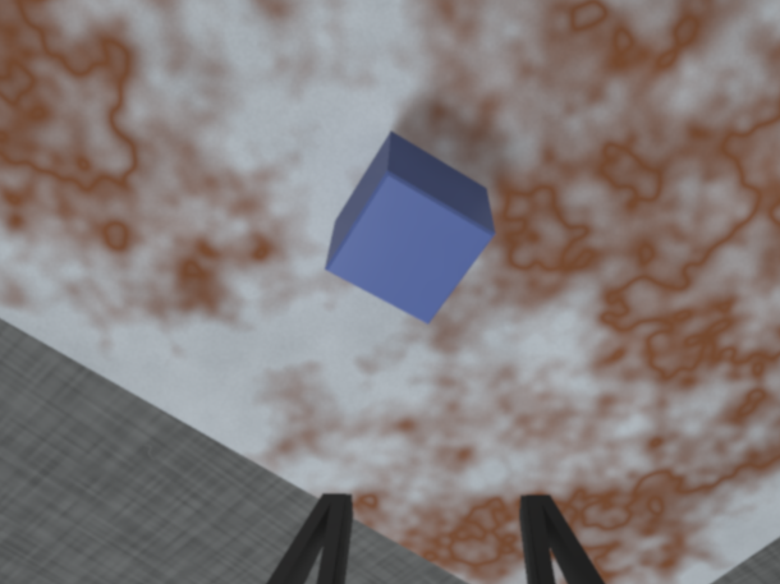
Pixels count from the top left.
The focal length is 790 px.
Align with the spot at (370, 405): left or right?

Left

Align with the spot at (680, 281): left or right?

Right

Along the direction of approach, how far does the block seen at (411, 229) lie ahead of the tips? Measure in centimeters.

Approx. 9.3 cm

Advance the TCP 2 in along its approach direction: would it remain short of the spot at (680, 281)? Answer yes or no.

Yes

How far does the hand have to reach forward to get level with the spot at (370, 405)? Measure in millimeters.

Approx. 123 mm

